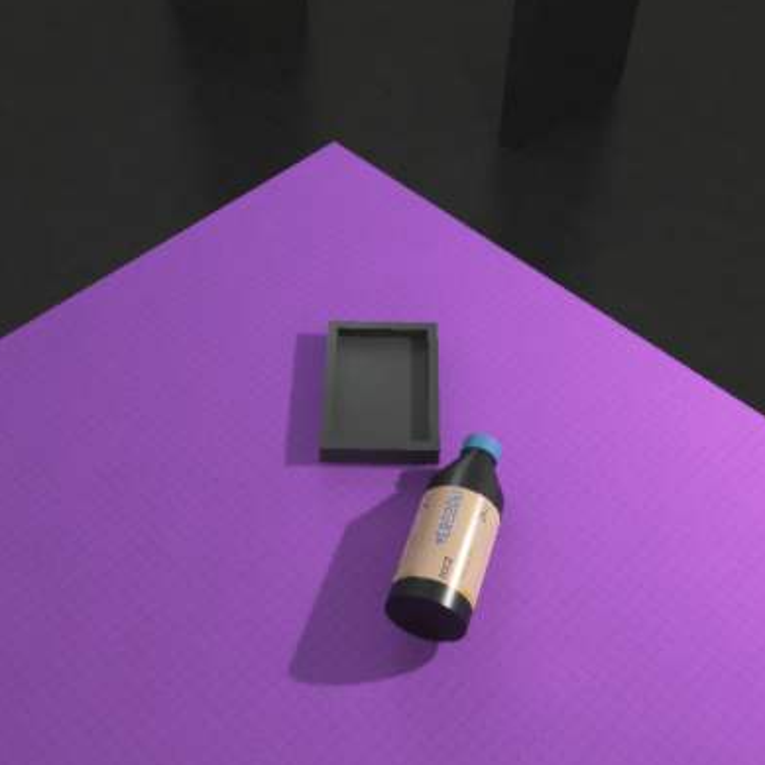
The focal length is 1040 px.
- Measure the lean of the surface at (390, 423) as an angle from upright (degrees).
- around 90°
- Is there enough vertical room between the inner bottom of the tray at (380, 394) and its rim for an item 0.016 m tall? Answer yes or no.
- no
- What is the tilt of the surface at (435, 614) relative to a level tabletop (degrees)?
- around 90°
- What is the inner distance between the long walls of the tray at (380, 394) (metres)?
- around 0.078 m
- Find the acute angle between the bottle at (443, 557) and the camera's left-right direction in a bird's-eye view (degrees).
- around 72°
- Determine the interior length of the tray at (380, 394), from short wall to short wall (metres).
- around 0.121 m
